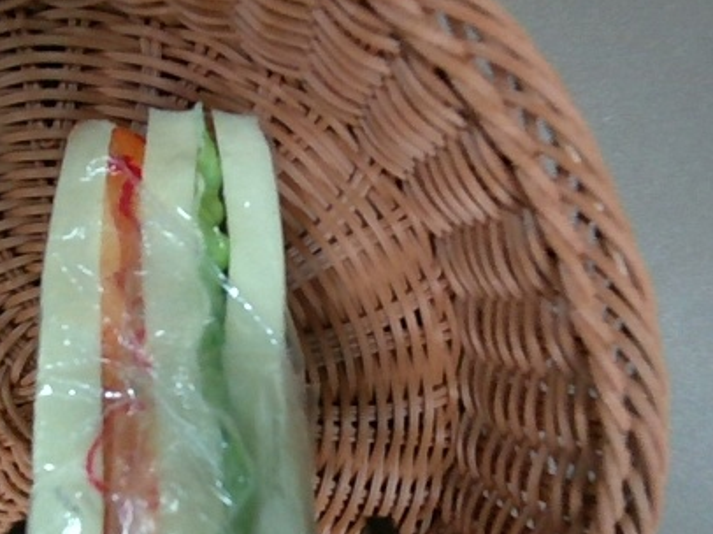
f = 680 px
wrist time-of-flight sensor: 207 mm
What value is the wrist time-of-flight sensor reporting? 207 mm
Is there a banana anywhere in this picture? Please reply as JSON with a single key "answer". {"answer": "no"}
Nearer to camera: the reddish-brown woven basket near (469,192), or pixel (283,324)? pixel (283,324)
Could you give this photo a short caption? Wrapped sandwich in a woven basket
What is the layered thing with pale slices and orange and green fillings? A sandwich in clear plastic wrap
